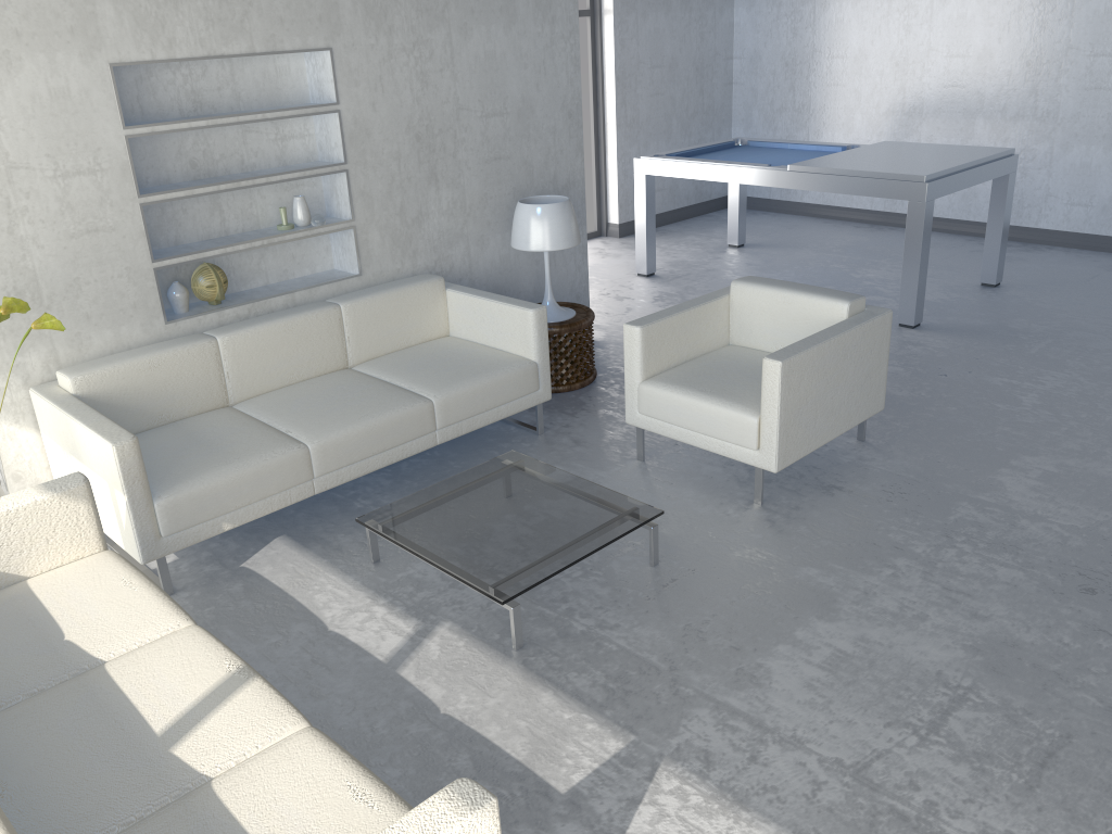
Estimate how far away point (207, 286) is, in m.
4.018
